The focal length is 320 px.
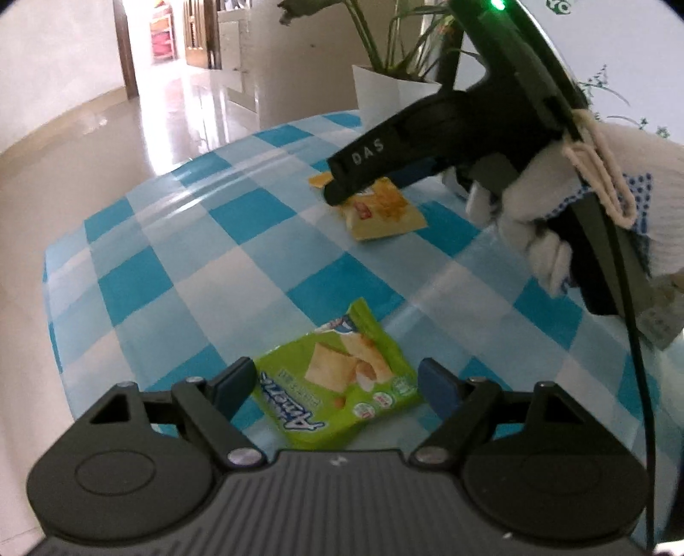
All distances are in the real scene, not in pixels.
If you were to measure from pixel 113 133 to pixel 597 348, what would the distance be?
1.833 metres

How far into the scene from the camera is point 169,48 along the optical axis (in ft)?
8.987

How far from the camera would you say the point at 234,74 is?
1123 millimetres

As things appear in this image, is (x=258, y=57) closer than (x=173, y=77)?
Yes

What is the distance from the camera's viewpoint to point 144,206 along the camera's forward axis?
25.7cm

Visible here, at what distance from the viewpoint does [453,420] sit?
0.072 metres

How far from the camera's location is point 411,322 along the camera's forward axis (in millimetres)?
190

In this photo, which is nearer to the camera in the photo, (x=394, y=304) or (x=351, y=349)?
(x=351, y=349)

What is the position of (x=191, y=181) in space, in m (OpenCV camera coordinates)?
(-0.145, -0.104, 0.280)

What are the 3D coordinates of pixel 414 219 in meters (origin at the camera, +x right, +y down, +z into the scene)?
(0.061, -0.054, 0.245)

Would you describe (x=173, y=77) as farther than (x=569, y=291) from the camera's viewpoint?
Yes

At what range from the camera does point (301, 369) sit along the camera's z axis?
0.505 ft

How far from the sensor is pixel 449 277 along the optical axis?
0.706ft

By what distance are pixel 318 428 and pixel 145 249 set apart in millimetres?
193

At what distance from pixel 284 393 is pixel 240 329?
0.181ft

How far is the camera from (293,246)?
22.7 centimetres

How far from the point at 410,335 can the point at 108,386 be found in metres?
0.191

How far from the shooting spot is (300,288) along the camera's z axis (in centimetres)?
20.3

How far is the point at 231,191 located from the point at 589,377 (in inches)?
12.92

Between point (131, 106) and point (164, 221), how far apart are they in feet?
6.521

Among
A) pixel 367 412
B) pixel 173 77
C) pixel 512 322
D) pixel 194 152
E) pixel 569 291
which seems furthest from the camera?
pixel 173 77

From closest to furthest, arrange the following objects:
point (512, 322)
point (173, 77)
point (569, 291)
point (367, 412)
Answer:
point (367, 412) < point (512, 322) < point (569, 291) < point (173, 77)

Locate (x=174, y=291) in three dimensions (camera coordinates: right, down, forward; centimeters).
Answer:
(-11.2, 0.3, 19.8)
